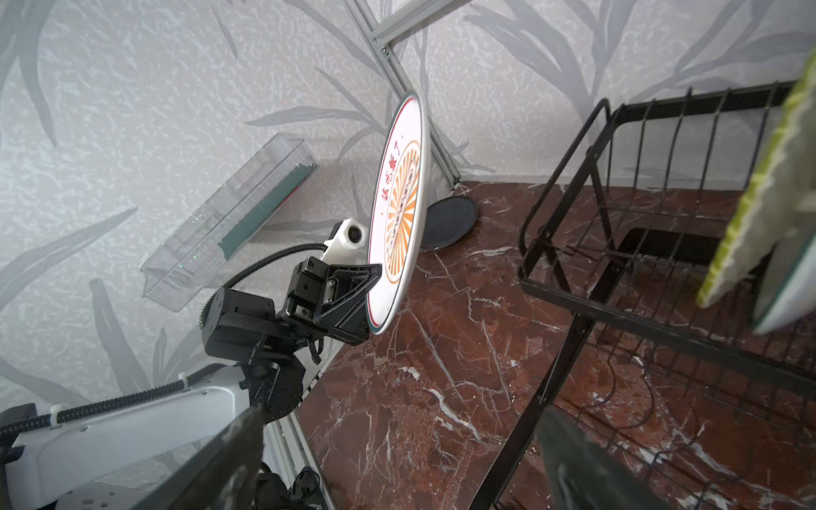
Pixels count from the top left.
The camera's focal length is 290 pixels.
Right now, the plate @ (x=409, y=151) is 20.2 centimetres from the gripper tips.
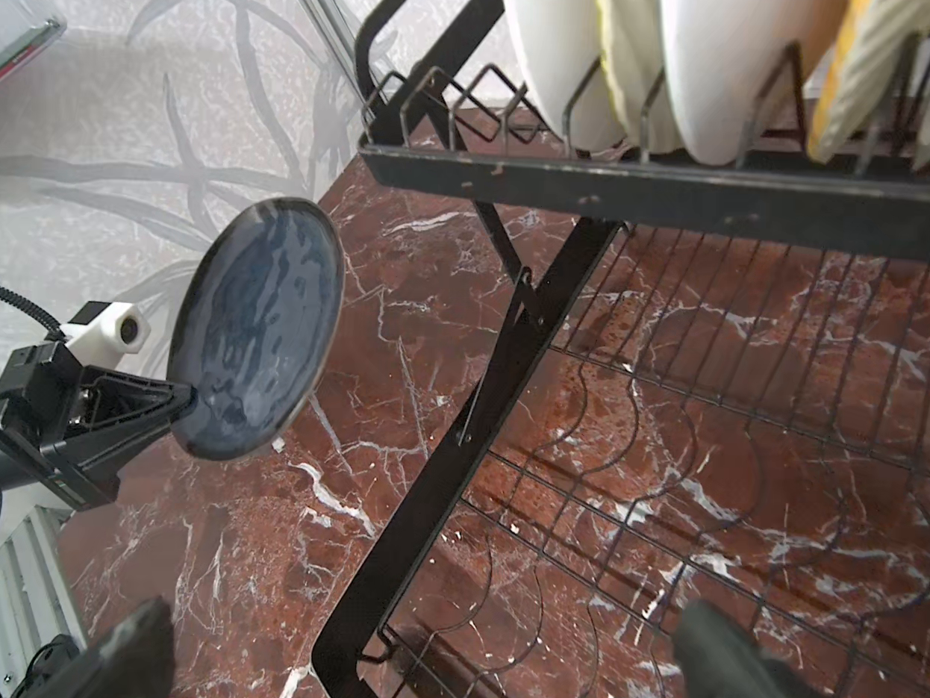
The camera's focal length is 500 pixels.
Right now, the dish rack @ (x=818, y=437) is 30.5 centimetres from the gripper tips.
